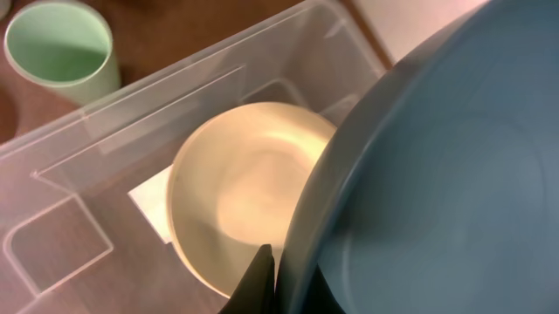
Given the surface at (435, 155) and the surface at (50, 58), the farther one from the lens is the surface at (50, 58).
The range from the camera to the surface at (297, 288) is 64 mm.
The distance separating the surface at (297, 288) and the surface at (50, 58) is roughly 343 mm.
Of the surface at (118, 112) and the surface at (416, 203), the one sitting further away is the surface at (118, 112).
